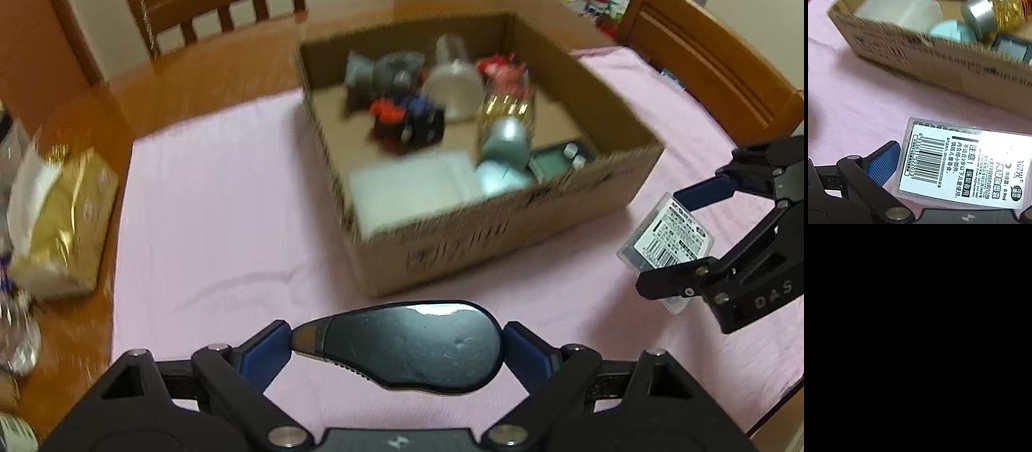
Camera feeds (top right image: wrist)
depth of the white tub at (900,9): 217 mm.
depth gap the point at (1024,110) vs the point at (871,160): 71 mm.
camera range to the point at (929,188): 122 mm.
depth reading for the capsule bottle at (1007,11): 193 mm.
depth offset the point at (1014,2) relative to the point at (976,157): 65 mm.
